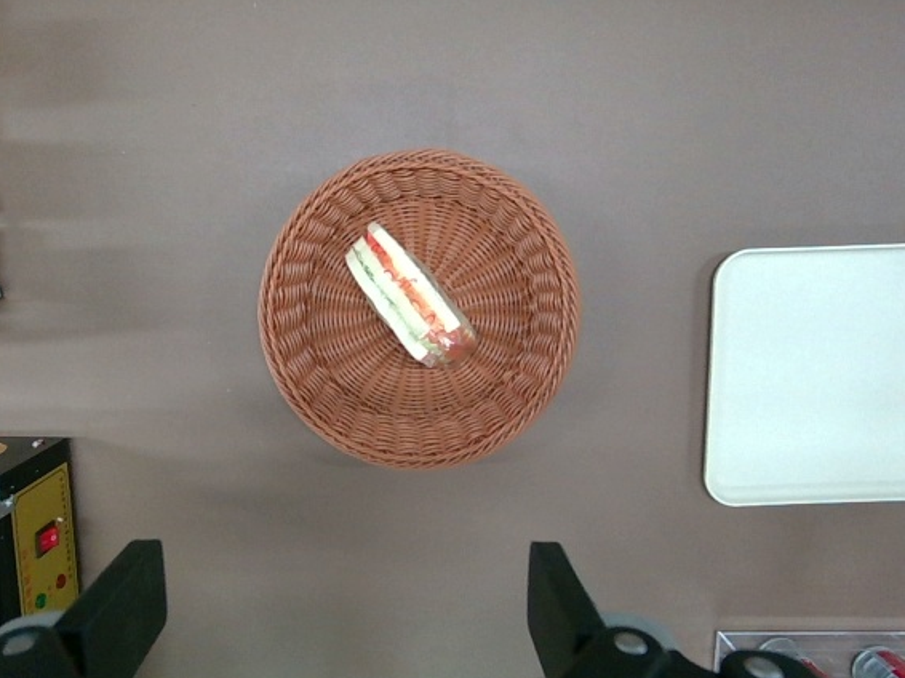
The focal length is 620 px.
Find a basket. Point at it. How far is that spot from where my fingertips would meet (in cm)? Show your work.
Where the fingertips would meet: pixel (351, 550), depth ≈ 16.3 cm
Basket: pixel (474, 224), depth ≈ 59.3 cm
Forward = object depth − fingertip depth = 59.3 − 16.3 = 43.0 cm
Right of the fingertips ≈ 8.5 cm
Down from the fingertips ≈ -17.4 cm
Total distance = √(forward² + right² + down²) = √(43.0² + 8.5² + (-17.4)²) = 47.2 cm
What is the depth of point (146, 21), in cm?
58.2
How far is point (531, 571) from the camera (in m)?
0.142
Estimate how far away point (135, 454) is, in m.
0.650
